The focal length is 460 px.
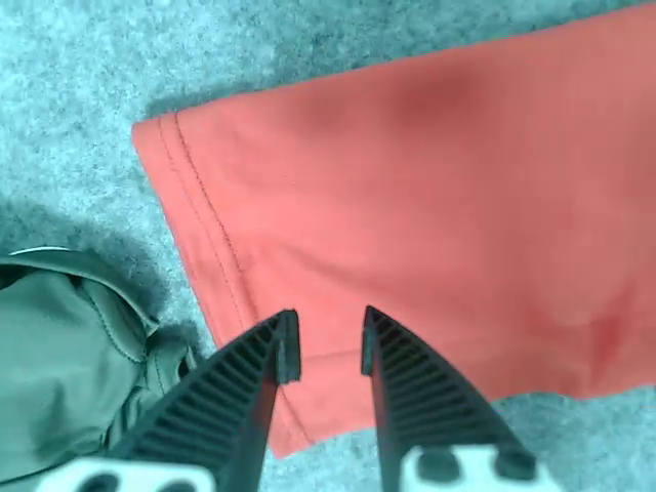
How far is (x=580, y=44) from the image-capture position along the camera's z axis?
6.75 inches

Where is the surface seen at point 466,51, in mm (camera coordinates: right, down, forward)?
(52, -72, 172)

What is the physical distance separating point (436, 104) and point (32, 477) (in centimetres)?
22.2

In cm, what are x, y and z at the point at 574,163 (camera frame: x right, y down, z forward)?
(9.9, -3.3, 18.5)

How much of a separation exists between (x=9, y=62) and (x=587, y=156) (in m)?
0.226

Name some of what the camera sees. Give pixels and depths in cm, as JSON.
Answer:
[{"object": "red shirt", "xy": [431, 183], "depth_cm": 18.6}, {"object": "green shirt", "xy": [62, 347], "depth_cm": 17.6}]

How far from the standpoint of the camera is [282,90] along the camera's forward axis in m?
0.172

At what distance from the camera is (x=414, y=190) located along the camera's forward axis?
0.186m

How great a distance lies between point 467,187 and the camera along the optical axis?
188 millimetres

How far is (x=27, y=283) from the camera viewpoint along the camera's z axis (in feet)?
0.575

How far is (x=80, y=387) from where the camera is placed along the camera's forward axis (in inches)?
7.56

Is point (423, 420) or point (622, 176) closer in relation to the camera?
point (423, 420)

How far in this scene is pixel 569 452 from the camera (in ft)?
0.762

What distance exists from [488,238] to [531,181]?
0.092ft

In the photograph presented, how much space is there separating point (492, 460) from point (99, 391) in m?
0.174

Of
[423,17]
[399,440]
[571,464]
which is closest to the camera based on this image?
[399,440]

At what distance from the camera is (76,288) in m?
0.177

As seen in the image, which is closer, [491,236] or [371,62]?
[371,62]
